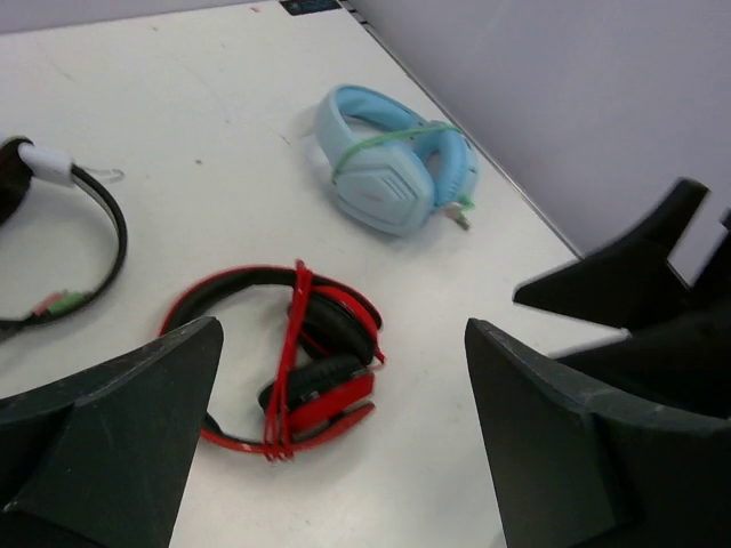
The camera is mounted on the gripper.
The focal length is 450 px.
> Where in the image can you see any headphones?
<326, 394>
